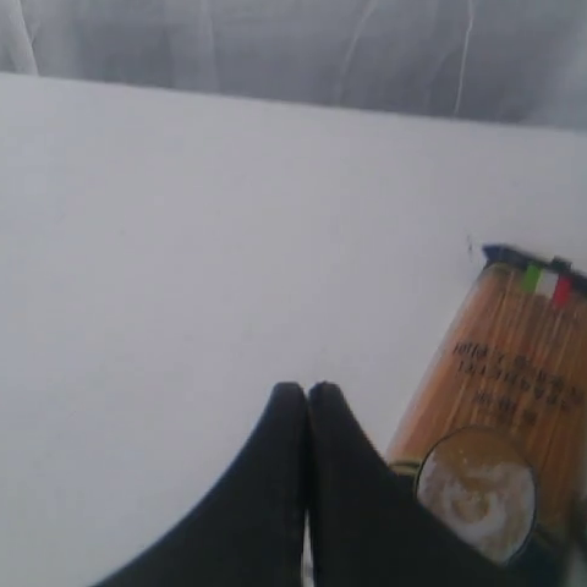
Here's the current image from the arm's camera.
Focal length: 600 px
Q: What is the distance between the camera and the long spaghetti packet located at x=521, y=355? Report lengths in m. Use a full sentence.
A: The long spaghetti packet located at x=521, y=355 appears at a camera distance of 0.347 meters.
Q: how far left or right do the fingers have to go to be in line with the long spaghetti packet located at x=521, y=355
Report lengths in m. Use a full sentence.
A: The side offset from the fingertips to the long spaghetti packet located at x=521, y=355 works out to 0.125 meters to the right.
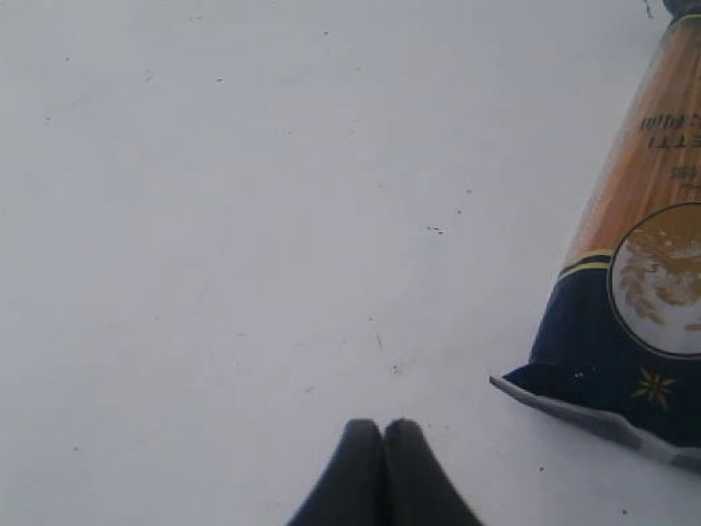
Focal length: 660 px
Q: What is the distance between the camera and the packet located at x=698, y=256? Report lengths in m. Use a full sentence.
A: The packet located at x=698, y=256 appears at a camera distance of 0.248 meters.
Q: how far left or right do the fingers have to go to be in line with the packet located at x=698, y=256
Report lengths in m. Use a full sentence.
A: The side offset from the fingertips to the packet located at x=698, y=256 works out to 0.119 meters to the right.
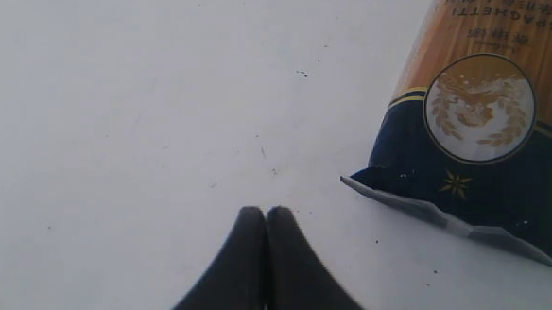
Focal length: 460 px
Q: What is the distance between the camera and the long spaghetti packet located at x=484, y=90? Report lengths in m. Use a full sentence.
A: The long spaghetti packet located at x=484, y=90 appears at a camera distance of 0.250 meters.
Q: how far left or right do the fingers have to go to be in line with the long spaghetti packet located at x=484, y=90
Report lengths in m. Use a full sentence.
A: The side offset from the fingertips to the long spaghetti packet located at x=484, y=90 works out to 0.117 meters to the right.
